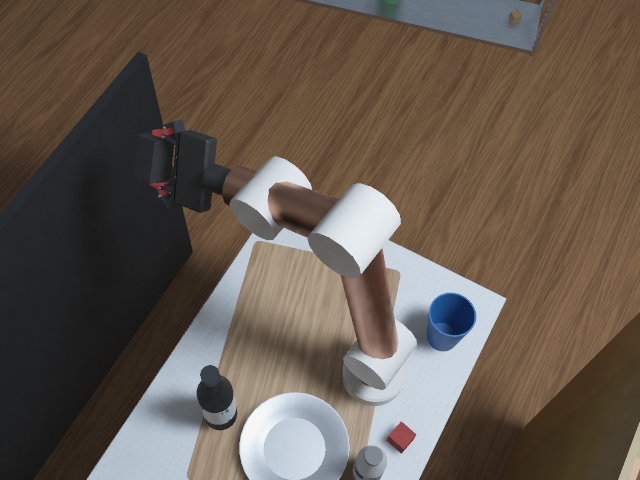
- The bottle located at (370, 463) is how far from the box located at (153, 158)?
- 0.61 m
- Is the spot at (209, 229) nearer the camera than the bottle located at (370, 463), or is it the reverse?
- the bottle located at (370, 463)
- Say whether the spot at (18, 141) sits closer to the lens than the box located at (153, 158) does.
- nope
